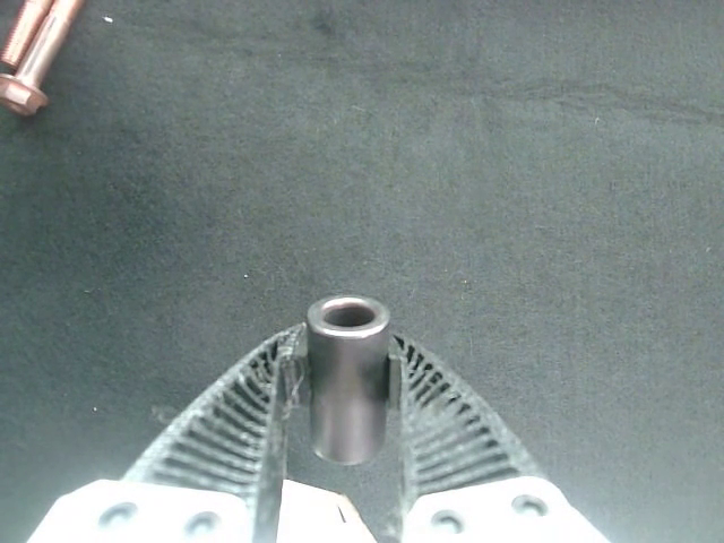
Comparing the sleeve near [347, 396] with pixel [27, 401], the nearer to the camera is the sleeve near [347, 396].
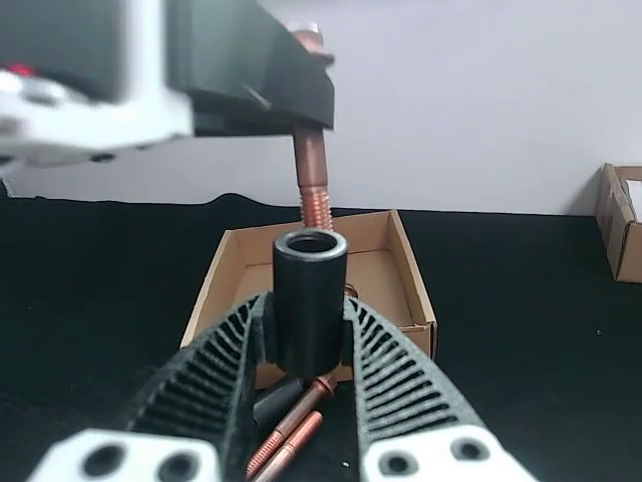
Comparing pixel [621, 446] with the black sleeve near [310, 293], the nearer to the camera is the black sleeve near [310, 293].
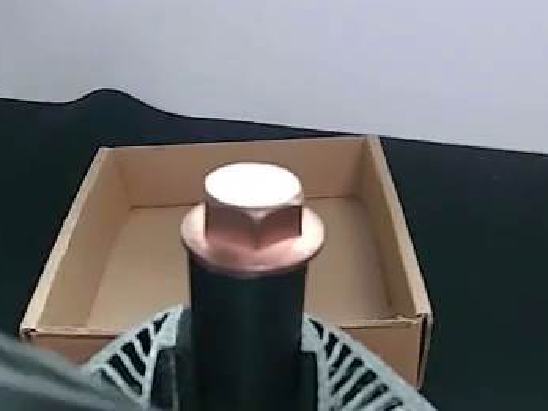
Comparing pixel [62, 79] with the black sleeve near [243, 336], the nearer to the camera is the black sleeve near [243, 336].
